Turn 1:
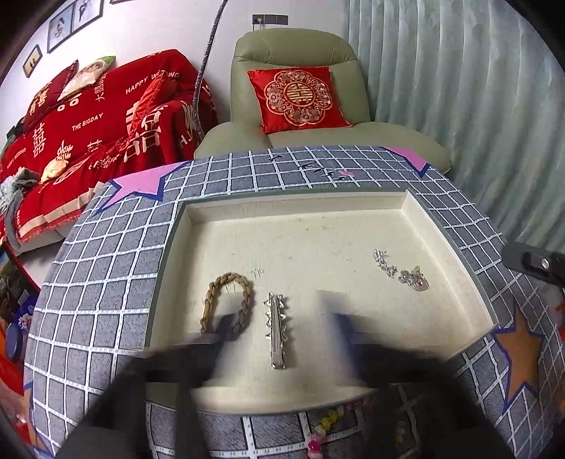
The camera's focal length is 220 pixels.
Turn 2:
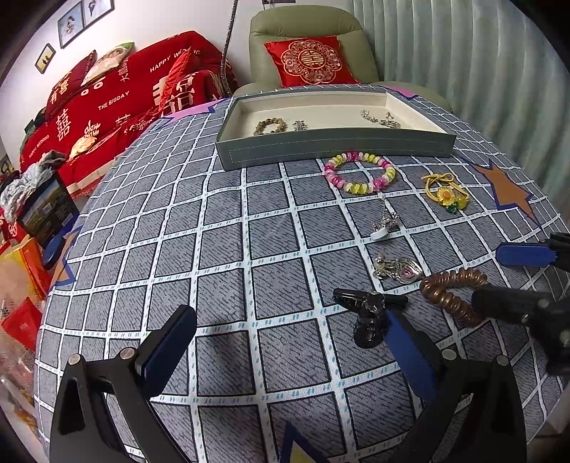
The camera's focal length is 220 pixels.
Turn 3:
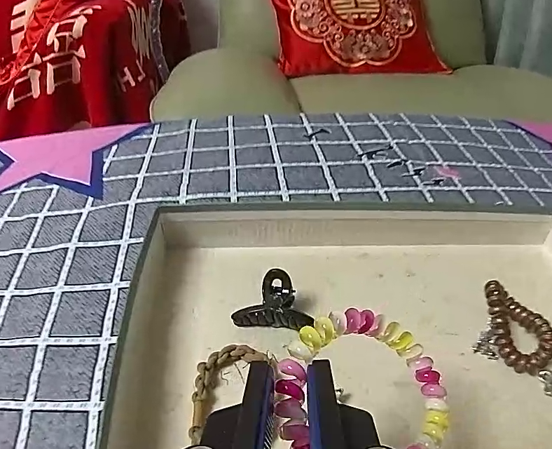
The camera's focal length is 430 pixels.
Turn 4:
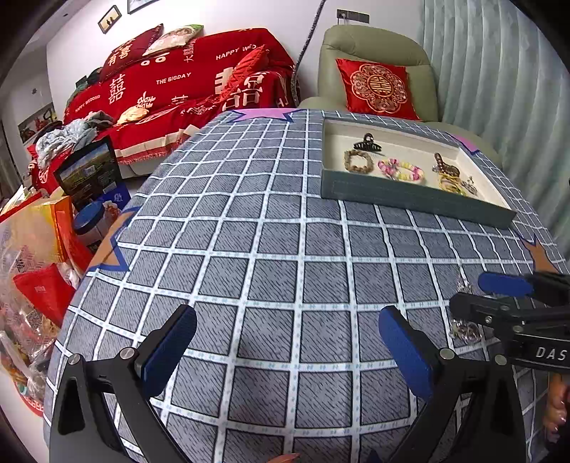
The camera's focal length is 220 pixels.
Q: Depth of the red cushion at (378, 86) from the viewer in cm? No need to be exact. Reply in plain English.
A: The red cushion at (378, 86) sits 84 centimeters from the camera.
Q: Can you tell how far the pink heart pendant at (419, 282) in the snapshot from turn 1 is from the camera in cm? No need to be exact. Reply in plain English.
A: The camera sees the pink heart pendant at (419, 282) in the snapshot from turn 1 at a depth of 19 centimeters.
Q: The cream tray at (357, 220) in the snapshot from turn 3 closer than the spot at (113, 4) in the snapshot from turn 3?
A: Yes
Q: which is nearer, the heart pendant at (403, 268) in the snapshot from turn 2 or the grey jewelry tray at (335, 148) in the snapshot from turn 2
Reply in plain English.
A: Comparing how far the heart pendant at (403, 268) in the snapshot from turn 2 and the grey jewelry tray at (335, 148) in the snapshot from turn 2 are from the camera, the nearer is the heart pendant.
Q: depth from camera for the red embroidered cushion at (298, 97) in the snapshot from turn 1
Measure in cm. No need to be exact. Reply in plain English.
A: The photo places the red embroidered cushion at (298, 97) in the snapshot from turn 1 at a depth of 81 centimeters.
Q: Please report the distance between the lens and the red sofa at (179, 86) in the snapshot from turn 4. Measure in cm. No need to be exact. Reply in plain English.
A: The range from the camera to the red sofa at (179, 86) in the snapshot from turn 4 is 116 centimeters.
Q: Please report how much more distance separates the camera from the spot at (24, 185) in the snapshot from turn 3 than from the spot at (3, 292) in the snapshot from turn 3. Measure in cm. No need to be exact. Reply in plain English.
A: The distance from the camera to the spot at (24, 185) in the snapshot from turn 3 exceeds that to the spot at (3, 292) in the snapshot from turn 3 by 11 centimeters.
